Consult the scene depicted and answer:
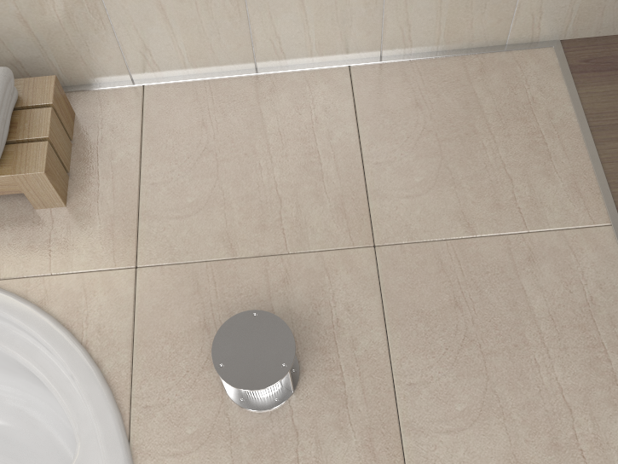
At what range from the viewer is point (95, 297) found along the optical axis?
5.07ft

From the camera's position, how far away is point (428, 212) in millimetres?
1609

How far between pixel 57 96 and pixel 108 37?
0.18m

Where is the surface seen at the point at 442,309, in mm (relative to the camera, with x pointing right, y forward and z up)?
(264, 1503, -152)

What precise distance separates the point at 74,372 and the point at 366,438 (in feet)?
1.86

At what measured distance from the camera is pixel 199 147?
1.72 m

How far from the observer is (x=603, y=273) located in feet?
5.01

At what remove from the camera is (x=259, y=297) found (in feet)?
5.03

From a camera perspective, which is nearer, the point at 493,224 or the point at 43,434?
the point at 493,224

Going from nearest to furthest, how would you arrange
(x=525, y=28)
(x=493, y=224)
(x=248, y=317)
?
(x=248, y=317)
(x=493, y=224)
(x=525, y=28)

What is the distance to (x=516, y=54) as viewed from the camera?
1.81 metres

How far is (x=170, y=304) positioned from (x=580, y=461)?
0.82 metres

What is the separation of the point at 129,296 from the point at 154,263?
0.09m

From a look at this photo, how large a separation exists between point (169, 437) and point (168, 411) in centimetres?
5

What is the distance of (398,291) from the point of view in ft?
5.00

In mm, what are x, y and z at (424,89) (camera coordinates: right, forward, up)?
(271, 1767, 332)

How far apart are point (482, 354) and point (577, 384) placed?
0.18 m

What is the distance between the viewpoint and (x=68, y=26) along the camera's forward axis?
1.65 m

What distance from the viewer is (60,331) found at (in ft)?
4.90

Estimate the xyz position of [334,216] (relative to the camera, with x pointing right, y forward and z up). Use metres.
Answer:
(0.05, 1.61, 0.03)

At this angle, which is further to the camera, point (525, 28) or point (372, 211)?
point (525, 28)

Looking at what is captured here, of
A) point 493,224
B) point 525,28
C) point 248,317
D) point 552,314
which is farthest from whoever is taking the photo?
point 525,28

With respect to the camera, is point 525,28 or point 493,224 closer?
point 493,224
